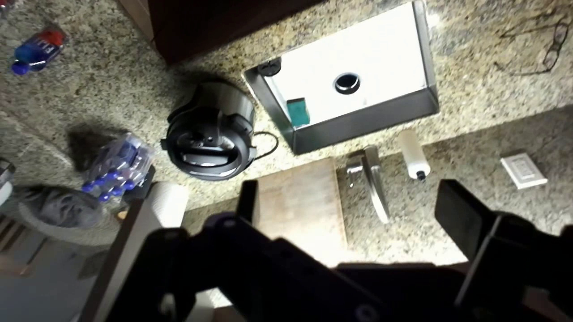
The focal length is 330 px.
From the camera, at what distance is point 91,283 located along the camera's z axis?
4.787 feet

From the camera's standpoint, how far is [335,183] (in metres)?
1.147

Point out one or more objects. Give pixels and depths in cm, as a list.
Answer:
- black pressure cooker [210,138]: 82.6 cm
- sink faucet [374,183]: 88.4 cm

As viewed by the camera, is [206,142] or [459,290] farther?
[206,142]

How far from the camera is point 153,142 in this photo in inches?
46.15

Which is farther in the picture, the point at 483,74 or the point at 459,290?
the point at 483,74

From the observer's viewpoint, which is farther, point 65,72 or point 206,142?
point 65,72

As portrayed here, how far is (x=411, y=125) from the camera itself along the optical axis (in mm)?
1108

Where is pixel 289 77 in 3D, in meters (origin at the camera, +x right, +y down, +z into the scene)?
(0.004, -0.298, 1.155)

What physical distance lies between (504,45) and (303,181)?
2.405ft

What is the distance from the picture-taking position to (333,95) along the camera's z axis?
121.7cm

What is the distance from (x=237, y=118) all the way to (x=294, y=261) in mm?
803

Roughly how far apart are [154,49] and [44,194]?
2.315 ft

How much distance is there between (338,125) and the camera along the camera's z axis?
1231 mm

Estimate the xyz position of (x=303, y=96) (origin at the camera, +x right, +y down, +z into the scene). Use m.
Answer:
(0.056, -0.242, 1.215)

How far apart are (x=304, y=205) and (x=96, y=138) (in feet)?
2.525

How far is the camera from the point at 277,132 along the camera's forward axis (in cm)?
113.5

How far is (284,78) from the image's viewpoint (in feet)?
3.792
